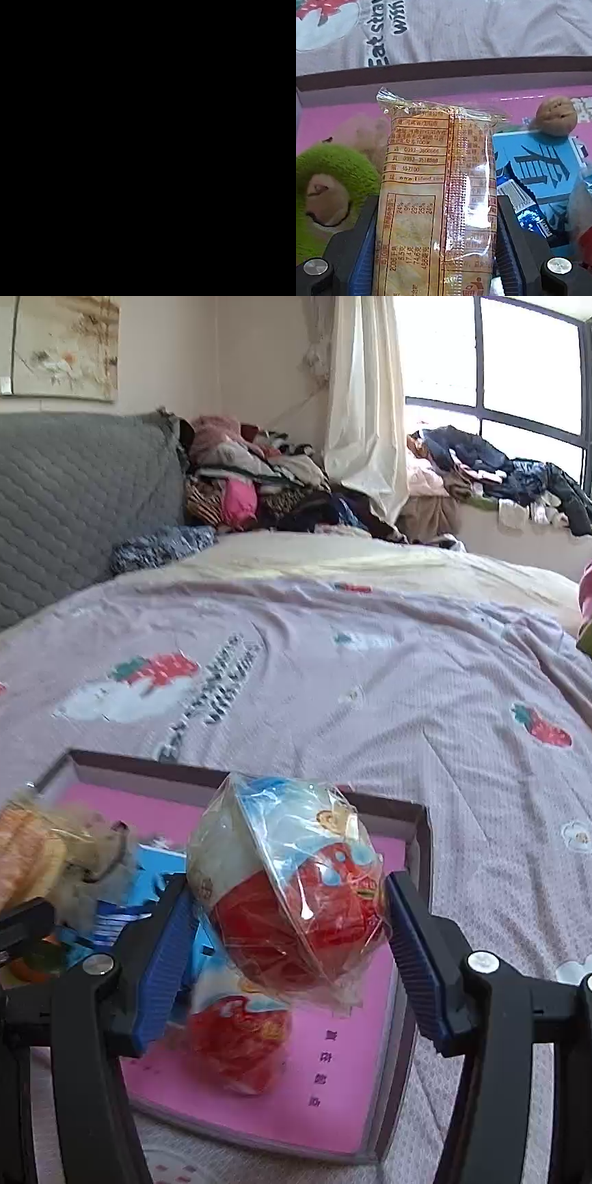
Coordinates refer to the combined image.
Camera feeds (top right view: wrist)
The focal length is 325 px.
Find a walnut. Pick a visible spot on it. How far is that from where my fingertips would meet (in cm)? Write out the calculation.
Where the fingertips would meet: pixel (440, 205), depth ~ 13.1 cm
Walnut: pixel (558, 117), depth ~ 24.0 cm
Ahead = object depth - fingertip depth = 24.0 - 13.1 = 10.9 cm
Right of the fingertips ~ 9.1 cm
Down from the fingertips ~ -3.8 cm
Straight-line distance = sqrt(ahead**2 + right**2 + down**2) = sqrt(10.9**2 + 9.1**2 + (-3.8)**2) = 14.7 cm
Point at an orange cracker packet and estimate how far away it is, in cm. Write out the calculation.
Pixel: (436, 192)
Opposite edges: (376, 229), (495, 236)
Apparent size = sqrt((495 - 376)**2 + (236 - 229)**2) = 119 px
Physical size ~ 3.7 cm
Distance = focal length * physical size / apparent size = 325 * 3.7 / 119 = 10.1 cm
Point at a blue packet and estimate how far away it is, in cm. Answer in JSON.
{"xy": [544, 176], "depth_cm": 23.0}
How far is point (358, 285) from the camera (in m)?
0.076
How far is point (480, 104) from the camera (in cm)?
27.7
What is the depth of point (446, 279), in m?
0.089
